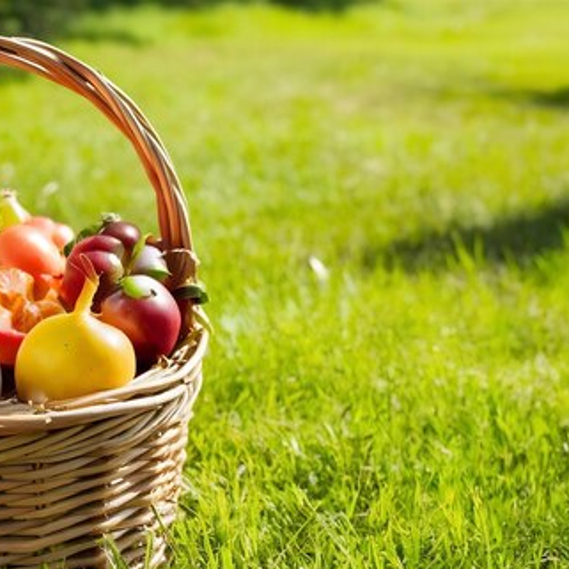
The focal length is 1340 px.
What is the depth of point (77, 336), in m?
2.104
